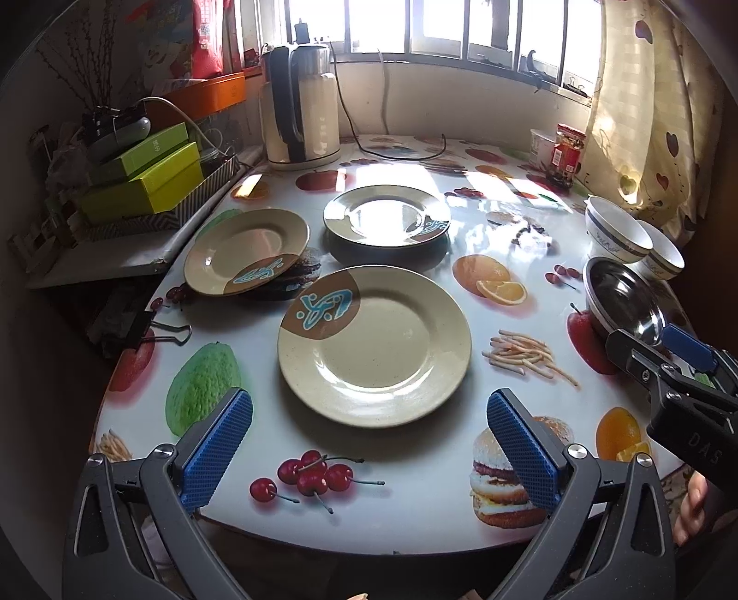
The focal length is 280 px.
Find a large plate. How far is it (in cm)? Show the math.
Pixel: (373, 345)
Endpoints: (277, 347), (471, 347)
Size in pixels = 471 − 277 = 194 px
Physical size ≈ 14.5 cm
Distance from the camera = focal length × physical size ÷ size in pixels = 280 × 14.5 ÷ 194 = 20.9 cm
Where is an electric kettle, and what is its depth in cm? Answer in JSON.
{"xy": [300, 105], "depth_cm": 36.3}
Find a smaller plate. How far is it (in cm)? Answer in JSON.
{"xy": [246, 249], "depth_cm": 29.2}
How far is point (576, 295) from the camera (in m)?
0.250
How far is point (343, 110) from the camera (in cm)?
56.2
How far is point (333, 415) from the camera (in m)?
0.171
